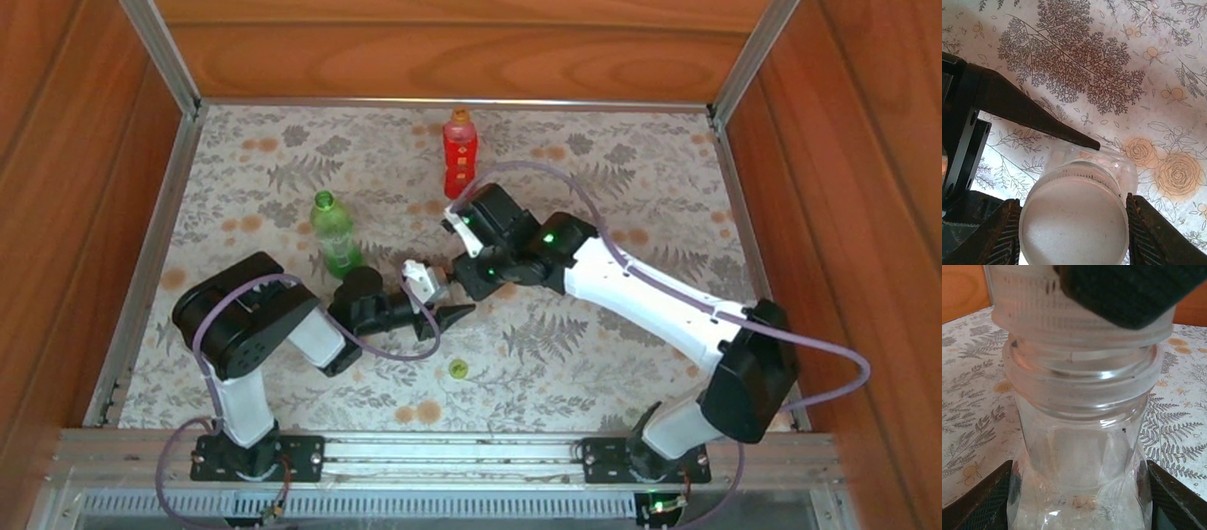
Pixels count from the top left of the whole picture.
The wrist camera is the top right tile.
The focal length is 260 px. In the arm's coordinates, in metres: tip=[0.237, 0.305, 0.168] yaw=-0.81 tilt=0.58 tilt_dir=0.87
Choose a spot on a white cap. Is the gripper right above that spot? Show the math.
White cap: pixel (1072, 214)
Where the gripper would land: (1072, 210)
Error right in the picture ≈ 0.001 m
Error up in the picture ≈ 0.001 m
Picture right, in the arm's axes = (cos(yaw), sin(yaw)) = (cos(-0.81), sin(-0.81)) = (0.689, -0.724)
Picture up, in the arm's axes = (-sin(yaw), cos(yaw)) = (0.724, 0.689)
Move = error right · picture right + error up · picture up = 0.001 · (0.689, -0.724) + 0.001 · (0.724, 0.689) = (0.001, 0.000) m
New position = tip + move = (0.237, 0.305) + (0.001, 0.000) = (0.238, 0.305) m
Distance to move = √(0.001² + 0.000²) = 0.001 m
Lined up (within 0.02 m)? 0.001 < 0.02, so yes
